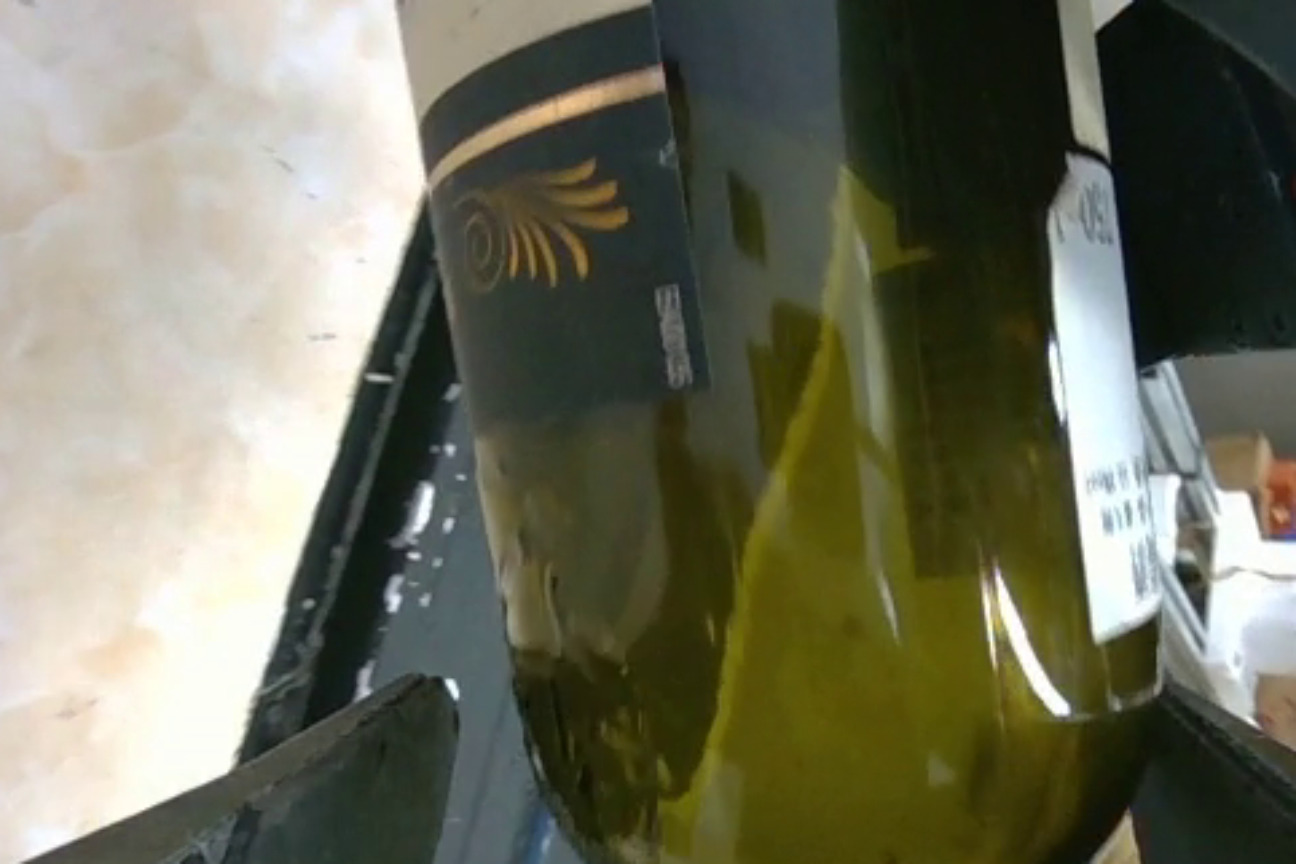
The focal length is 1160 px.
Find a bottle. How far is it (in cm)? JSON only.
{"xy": [760, 105], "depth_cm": 9.7}
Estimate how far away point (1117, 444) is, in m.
0.112
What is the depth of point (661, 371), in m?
0.100
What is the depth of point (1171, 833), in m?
0.129
